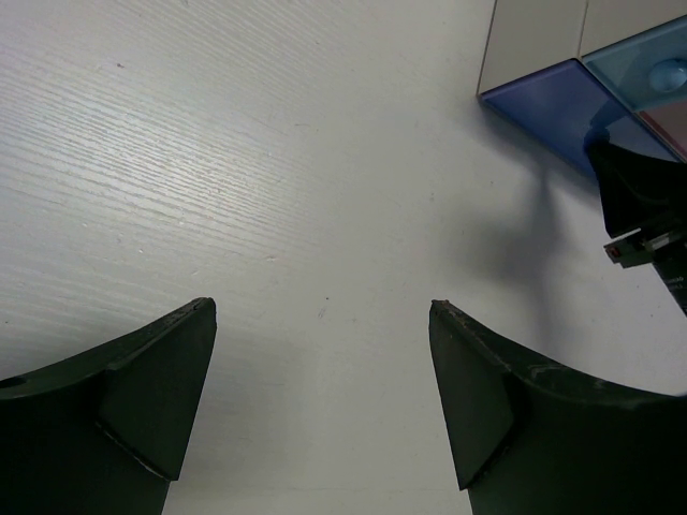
the spot at x=481, y=441 vs the spot at x=318, y=124 farther	The spot at x=318, y=124.
the spot at x=652, y=317 camera range	50cm.
measured depth of the spot at x=419, y=282	31cm.
closest between the spot at x=646, y=232 and the spot at x=156, y=422	The spot at x=156, y=422.
camera-to-spot at x=273, y=73 distance	25cm.
the spot at x=156, y=422 to the spot at x=481, y=441 straight line	8cm.
spatial distance the spot at x=273, y=73 to the spot at x=646, y=232	27cm.
the spot at x=419, y=282 ↔ the spot at x=318, y=124 distance	13cm.
